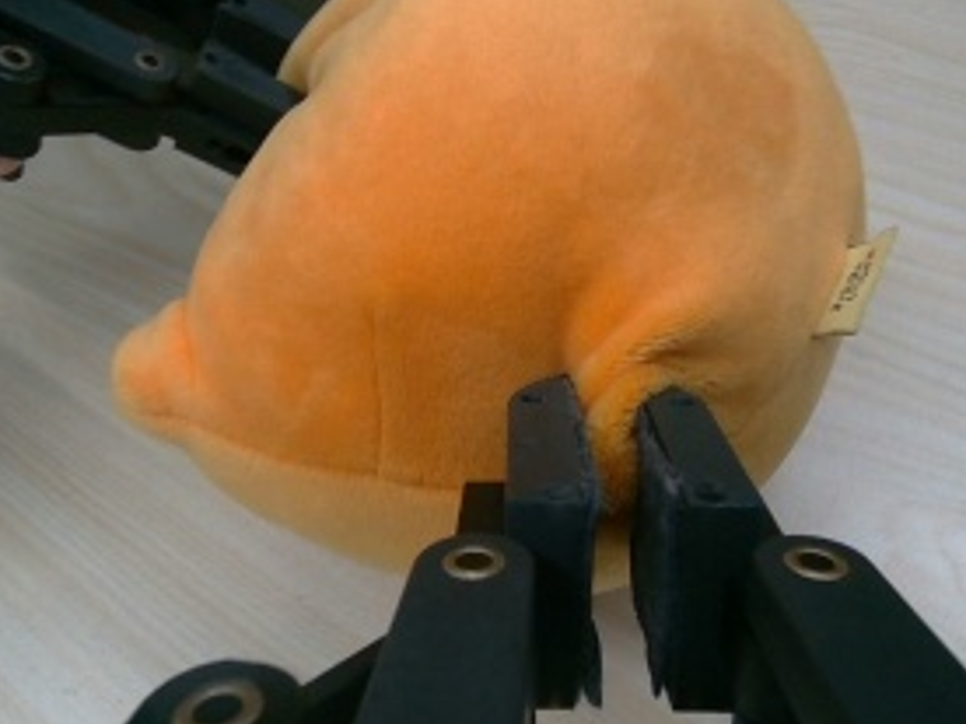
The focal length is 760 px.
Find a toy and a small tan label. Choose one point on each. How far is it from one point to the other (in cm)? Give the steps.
Toy: pixel (547, 197), depth ≈ 9.6 cm
Small tan label: pixel (841, 320), depth ≈ 10.9 cm
Gap across the image ≈ 4.5 cm
Depth gap = 10.9 - 9.6 = 1.3 cm
Straight-line distance = √(gap across the image² + depth gap²) = √(4.5² + 1.3²) = 4.7 cm
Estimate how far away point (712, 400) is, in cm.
10.3
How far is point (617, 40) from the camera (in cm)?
9.1
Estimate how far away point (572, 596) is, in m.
0.078
